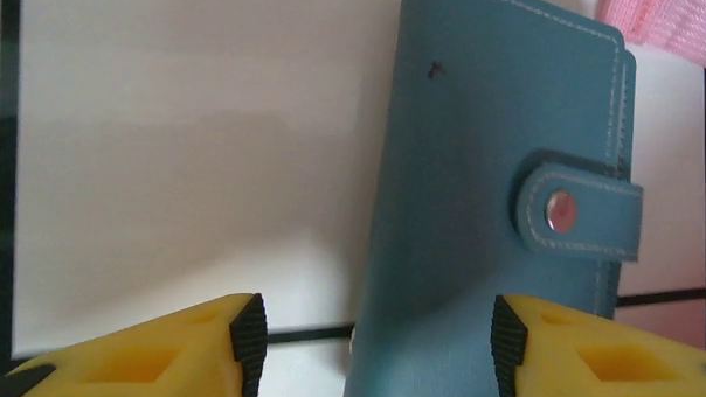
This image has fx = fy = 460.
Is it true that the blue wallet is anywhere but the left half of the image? yes
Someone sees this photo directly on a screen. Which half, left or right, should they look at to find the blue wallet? right
